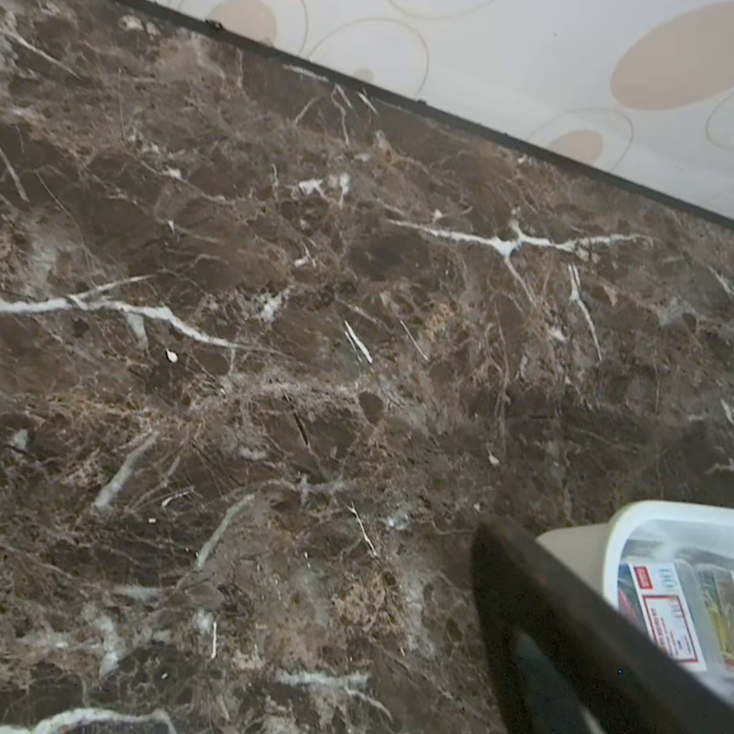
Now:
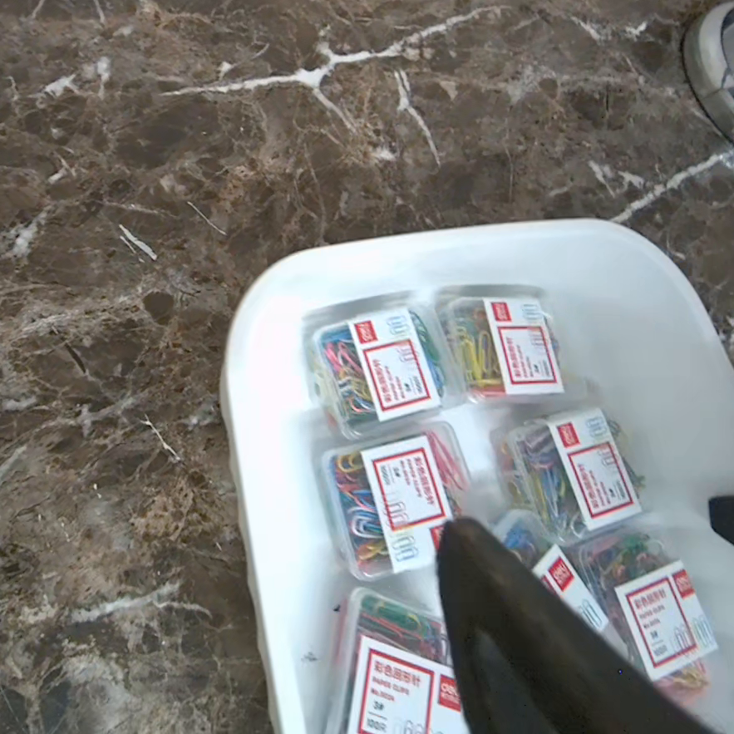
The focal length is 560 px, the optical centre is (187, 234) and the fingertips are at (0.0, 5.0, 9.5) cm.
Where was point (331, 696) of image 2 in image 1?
out of view
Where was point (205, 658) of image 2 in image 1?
out of view
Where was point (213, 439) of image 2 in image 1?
[405, 546]
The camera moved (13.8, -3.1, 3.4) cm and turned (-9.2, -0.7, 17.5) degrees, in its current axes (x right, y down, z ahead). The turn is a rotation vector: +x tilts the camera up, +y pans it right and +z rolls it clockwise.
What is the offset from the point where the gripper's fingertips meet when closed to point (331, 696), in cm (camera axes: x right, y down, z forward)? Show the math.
In image 1: out of view, so can't triangulate
Estimated depth ≈ 23.6 cm
Right of the camera ≈ 6.1 cm
Down from the camera ≈ 18.2 cm
From the fingertips = (right, down, depth) - fingertips = (6.1, 18.2, 23.6) - (0.0, 5.0, 9.5) = (6.1, 13.2, 14.1) cm
Is that point where the fingertips would close? no
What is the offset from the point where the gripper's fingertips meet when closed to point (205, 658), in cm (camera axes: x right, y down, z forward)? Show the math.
In image 1: out of view, so can't triangulate
Estimated depth ≈ 24.2 cm
Right of the camera ≈ 0.8 cm
Down from the camera ≈ 17.2 cm
From the fingertips = (right, down, depth) - fingertips = (0.8, 17.2, 24.2) - (0.0, 5.0, 9.5) = (0.8, 12.2, 14.7) cm
Is that point where the fingertips would close? no
